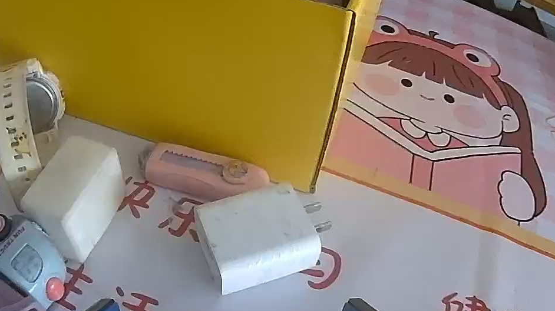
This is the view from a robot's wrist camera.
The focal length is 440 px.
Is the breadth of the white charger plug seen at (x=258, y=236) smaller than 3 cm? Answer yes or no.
No.
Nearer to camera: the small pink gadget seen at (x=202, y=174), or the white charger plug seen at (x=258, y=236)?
The white charger plug.
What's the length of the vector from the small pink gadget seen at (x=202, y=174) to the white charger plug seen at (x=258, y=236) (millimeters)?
About 55 mm.
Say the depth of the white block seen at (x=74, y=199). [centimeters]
About 19.6 cm.
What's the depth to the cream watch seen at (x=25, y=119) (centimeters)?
About 19.9 cm.
